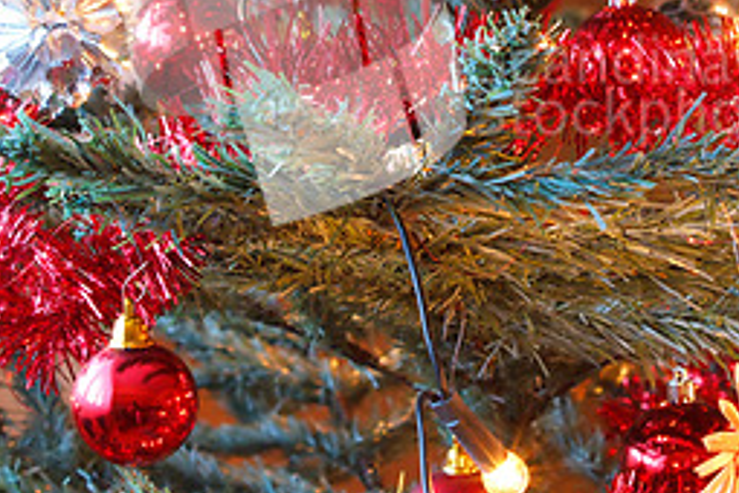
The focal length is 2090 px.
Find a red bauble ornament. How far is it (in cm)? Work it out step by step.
Position in the image: (134, 398)
Endpoints: (128, 308), (137, 465)
Size in pixels = √((137 - 128)² + (465 - 308)²) = 157 px
True size ≈ 7.9 cm
Distance from the camera = focal length · true size / size in pixels = 2090 · 7.9 / 157 = 105.2 cm
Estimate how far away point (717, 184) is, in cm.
97.1
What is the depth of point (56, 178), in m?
0.912
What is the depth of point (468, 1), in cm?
127.1
